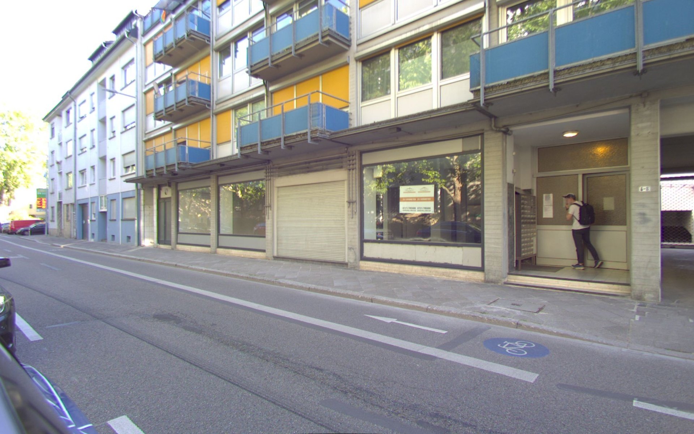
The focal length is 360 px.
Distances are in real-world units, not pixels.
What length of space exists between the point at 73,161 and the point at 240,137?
29055 millimetres

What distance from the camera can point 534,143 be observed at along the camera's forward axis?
30.7 feet

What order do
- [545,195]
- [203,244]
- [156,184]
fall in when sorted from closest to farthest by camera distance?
[545,195] → [203,244] → [156,184]

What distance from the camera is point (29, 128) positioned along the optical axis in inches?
3089

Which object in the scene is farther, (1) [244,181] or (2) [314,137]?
(1) [244,181]

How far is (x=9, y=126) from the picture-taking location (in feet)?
258

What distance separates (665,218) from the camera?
19.8 feet

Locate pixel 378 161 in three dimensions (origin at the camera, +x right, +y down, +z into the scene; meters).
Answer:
(1.03, -1.46, 10.00)

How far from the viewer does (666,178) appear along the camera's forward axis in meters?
6.06

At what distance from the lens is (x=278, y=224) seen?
12987mm

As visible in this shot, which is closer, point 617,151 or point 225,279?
point 617,151

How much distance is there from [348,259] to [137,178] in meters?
16.7

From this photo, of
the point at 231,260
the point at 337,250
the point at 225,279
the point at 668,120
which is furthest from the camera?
the point at 231,260

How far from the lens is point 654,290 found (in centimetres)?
609

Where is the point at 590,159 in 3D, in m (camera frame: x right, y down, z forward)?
(6.05, -1.33, 8.79)

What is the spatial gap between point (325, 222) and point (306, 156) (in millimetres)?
2268

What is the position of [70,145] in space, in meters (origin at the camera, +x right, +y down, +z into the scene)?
(-25.10, -6.27, 33.36)

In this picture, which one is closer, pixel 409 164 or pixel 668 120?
pixel 668 120

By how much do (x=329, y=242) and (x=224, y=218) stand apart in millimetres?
6813

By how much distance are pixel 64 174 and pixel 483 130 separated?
4017 cm

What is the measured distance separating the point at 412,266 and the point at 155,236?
1605 cm

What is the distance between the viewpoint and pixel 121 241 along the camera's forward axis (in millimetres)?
23504

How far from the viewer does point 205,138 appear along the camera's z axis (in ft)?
54.0
